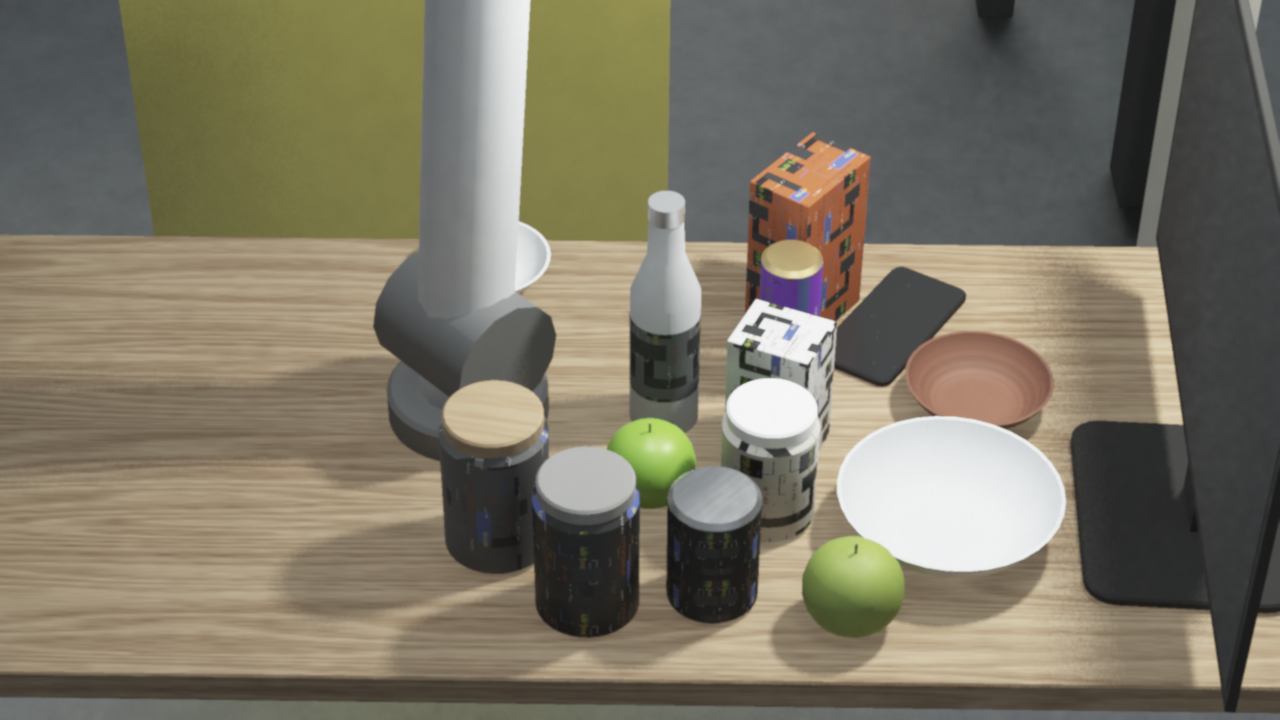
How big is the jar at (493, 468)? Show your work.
True span ~ 15.8 cm
Endpoints: (493, 381), (493, 573)
Span in the image = 573 - 381 = 192 px
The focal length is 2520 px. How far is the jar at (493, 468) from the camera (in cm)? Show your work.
Depth = focal length * true span / span in the image = 2520 * 15.8 / 192 = 207.4 cm
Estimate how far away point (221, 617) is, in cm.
201.3
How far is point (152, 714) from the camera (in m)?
3.111
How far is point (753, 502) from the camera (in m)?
1.957
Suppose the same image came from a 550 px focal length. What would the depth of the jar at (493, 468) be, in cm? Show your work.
Depth = focal length * true span / span in the image = 550 * 15.8 / 192 = 45.3 cm
